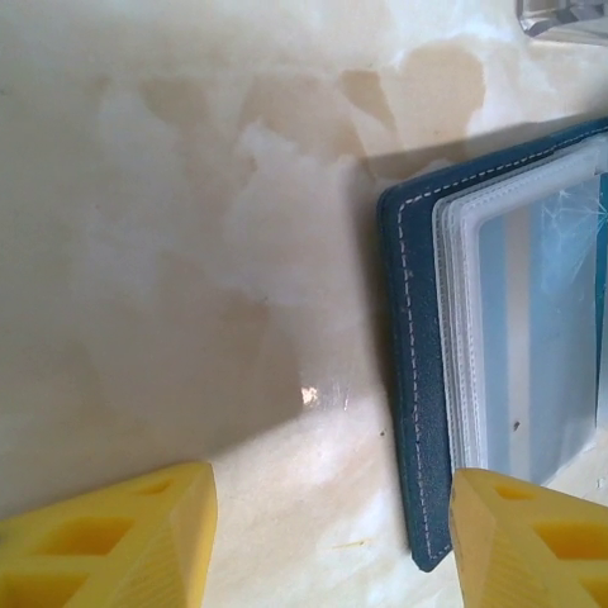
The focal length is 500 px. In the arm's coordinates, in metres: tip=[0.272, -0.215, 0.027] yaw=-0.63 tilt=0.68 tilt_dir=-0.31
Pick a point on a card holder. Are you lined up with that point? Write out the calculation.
Card holder: pixel (513, 246)
Where the gripper would land if it went straight down: (292, 457)
Gap right in the picture ~ 0.050 m
Gap up in the picture ~ 0.042 m
Picture right, in the arm's axes = (cos(yaw), sin(yaw)) = (cos(-0.63), sin(-0.63)) = (0.808, -0.589)
Picture up, in the arm's axes = (-sin(yaw), cos(yaw)) = (0.589, 0.808)
Move = gap right * picture right + gap up * picture up = 0.050 * (0.808, -0.589) + 0.042 * (0.589, 0.808) = (0.065, 0.004) m
Target = tip + move = (0.272, -0.215) + (0.065, 0.004) = (0.337, -0.211) m
Length of the move = sqrt(0.065**2 + 0.004**2) = 0.065 m
Lined up (within 0.02 m)? 0.065 >= 0.02, so no
